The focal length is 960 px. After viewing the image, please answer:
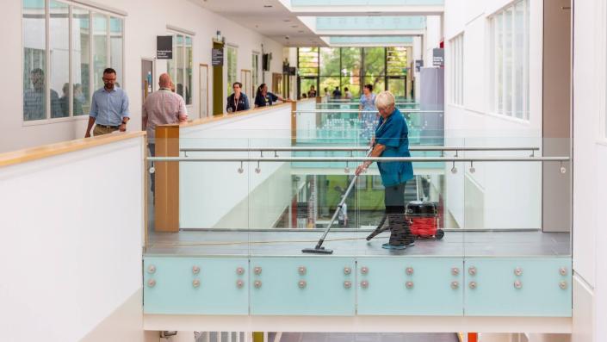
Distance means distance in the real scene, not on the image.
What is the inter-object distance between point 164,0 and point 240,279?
13.2 metres

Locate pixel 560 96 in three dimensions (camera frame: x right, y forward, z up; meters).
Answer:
(3.04, 11.34, 0.87)

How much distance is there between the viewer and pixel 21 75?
13.0 metres

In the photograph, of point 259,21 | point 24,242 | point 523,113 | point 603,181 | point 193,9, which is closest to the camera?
point 24,242

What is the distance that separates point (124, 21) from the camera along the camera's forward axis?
18.1 meters

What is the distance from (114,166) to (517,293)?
157 inches

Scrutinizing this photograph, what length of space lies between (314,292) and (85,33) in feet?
27.8

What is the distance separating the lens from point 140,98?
19156 millimetres

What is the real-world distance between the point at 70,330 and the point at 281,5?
20741mm

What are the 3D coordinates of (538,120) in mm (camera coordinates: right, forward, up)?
(2909, 11898, 629)

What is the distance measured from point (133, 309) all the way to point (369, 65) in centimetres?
6201

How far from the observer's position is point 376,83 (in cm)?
6962

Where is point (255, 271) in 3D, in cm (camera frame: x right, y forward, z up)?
(-47, 927, -97)

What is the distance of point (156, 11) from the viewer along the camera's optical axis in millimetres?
20578

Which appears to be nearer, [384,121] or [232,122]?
[384,121]

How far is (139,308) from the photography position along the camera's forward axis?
29.9 feet

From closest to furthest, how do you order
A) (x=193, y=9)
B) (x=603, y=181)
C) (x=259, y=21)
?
(x=603, y=181)
(x=193, y=9)
(x=259, y=21)

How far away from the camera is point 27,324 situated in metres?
5.98

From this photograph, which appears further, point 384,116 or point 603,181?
point 384,116

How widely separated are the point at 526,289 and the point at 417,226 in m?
1.20

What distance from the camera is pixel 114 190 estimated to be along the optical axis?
26.8ft

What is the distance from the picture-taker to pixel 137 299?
9.02 metres

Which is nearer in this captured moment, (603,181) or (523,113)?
(603,181)
